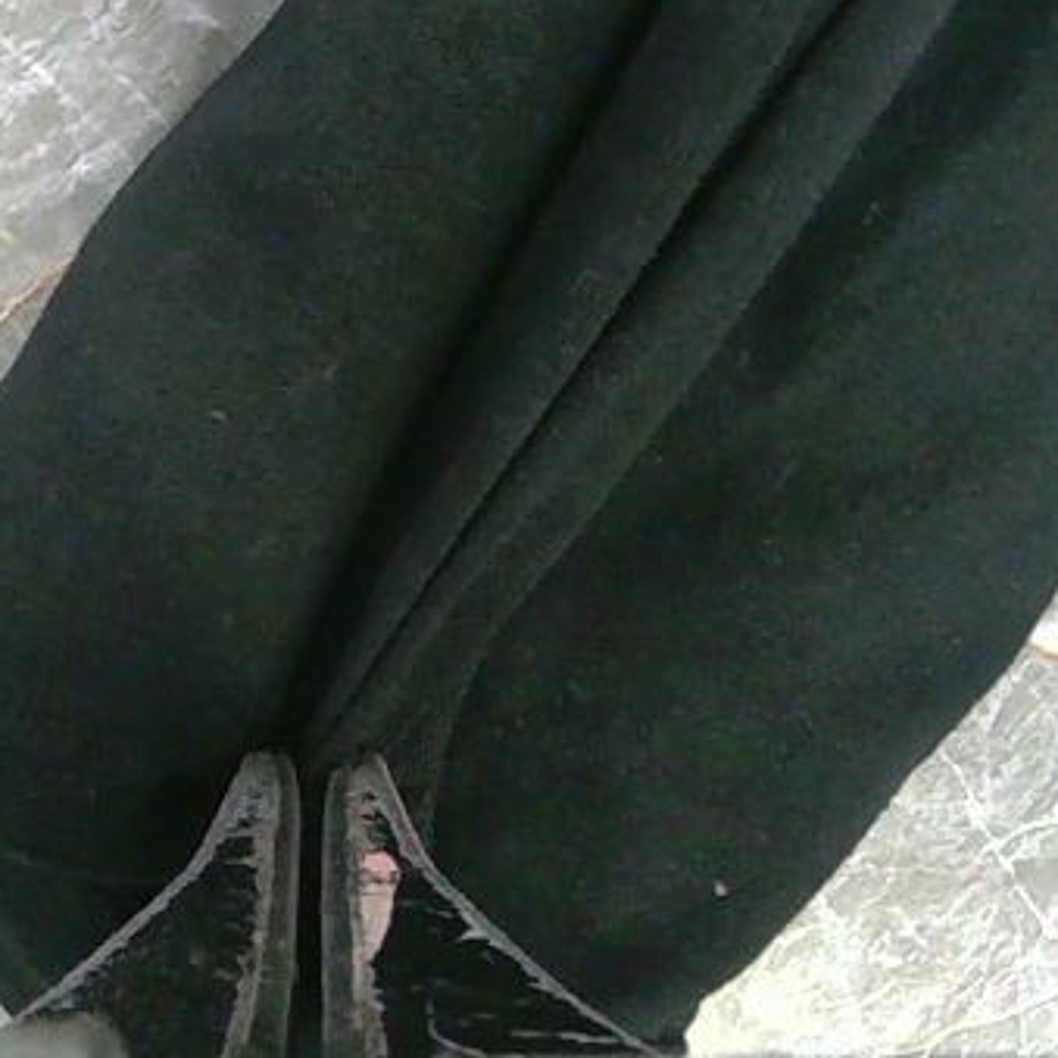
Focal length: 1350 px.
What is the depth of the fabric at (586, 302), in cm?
16.1
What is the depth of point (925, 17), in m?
0.154
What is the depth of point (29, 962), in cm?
15.3
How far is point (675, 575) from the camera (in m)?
0.161
